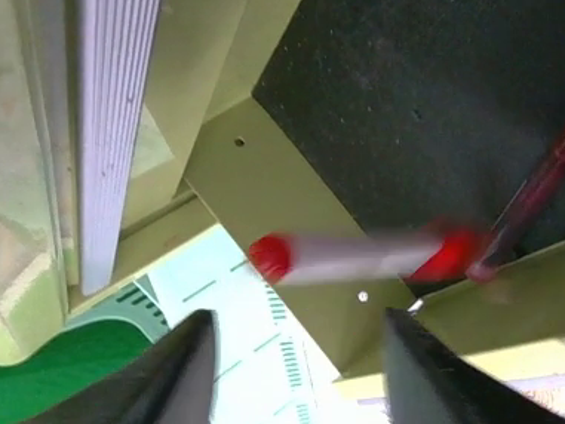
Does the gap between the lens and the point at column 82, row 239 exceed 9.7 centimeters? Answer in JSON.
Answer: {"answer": true}
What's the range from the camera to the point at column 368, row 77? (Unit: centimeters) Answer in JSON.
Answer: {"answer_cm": 23.7}
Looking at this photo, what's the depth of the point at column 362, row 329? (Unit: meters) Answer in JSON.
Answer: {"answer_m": 0.283}
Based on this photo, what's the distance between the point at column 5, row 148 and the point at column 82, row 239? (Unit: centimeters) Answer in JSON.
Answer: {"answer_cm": 8.6}
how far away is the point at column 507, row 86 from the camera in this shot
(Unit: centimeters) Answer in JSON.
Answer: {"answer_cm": 19.1}
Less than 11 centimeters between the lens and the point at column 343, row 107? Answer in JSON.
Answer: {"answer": false}
